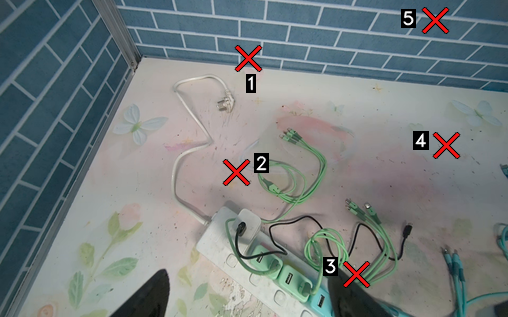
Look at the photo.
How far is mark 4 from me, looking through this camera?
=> about 413 mm
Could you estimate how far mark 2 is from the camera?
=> about 367 mm
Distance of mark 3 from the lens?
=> about 299 mm
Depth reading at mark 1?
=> about 517 mm
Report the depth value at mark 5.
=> about 400 mm
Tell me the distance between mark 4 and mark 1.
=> about 533 mm
